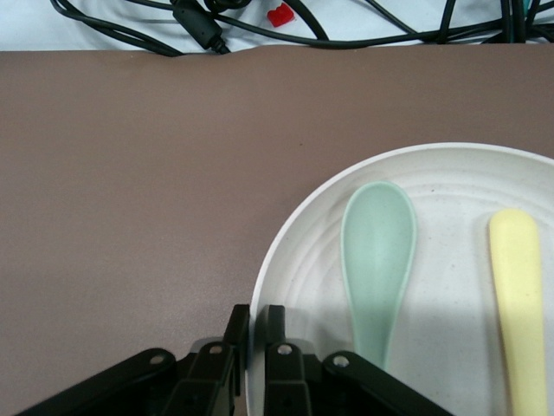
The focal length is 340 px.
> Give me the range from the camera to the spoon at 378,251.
18 cm
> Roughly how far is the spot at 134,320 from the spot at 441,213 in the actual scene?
18 cm
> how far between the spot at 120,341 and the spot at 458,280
18 cm
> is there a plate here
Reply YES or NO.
YES
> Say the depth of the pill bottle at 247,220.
not found
